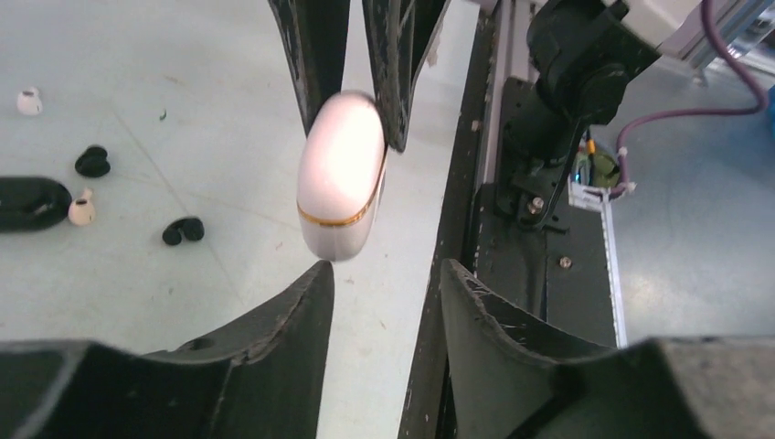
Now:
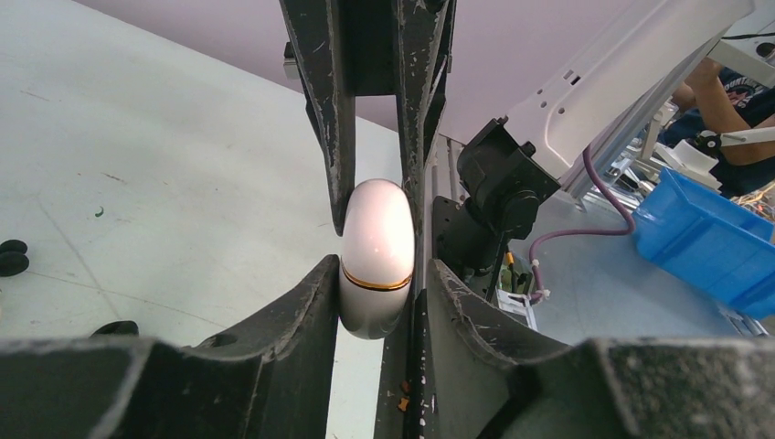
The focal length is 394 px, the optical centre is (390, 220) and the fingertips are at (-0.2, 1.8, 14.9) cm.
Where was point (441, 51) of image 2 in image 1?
out of view
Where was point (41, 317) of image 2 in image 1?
[126, 213]
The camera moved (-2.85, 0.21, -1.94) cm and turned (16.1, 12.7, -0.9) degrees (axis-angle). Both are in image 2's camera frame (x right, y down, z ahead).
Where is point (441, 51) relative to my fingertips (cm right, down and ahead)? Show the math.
Match in image 1: out of view, so can't triangulate
Depth ≈ 16.3 cm
Right of the camera = (x − centre x) × depth ÷ focal length = (441 − 390) × 16.3 ÷ 394 = 2.1 cm
Down from the camera = (y − centre y) × depth ÷ focal length = (51 − 220) × 16.3 ÷ 394 = -7.0 cm
Offset = (right, down, depth) − fingertips = (2.1, -7.0, 16.3) − (-0.2, 1.8, 14.9) = (2.3, -8.8, 1.4) cm
Would closing now pinch that exact spot? no
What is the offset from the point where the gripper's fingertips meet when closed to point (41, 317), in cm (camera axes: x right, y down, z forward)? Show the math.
Match in image 1: (126, 213)
Lens distortion: small
Corrected for the turn = (126, 213) rotated by (-16.1, -12.7, 0.9) degrees = (-41, 331)
Parallax in x = -41 − 41 = -82 px
Pixels from centre = -41 − 390 = -431 px
Depth = (focal length × move right − pixels from centre × move ahead) ÷ parallax = (394 × (-2.85) − (-431) × (-1.94)) ÷ (-82) = (-1122.9 − 836.14) ÷ (-82) = -1959.04 ÷ (-82) = 23.9 cm
Right of the camera ≈ -21.4 cm
Down from the camera ≈ 6.0 cm
Offset = (right, down, depth) − fingertips = (-21.4, 6.0, 23.9) − (-0.2, 1.8, 14.9) = (-21.2, 4.2, 9.0) cm
Would closing now pinch that exact spot? no
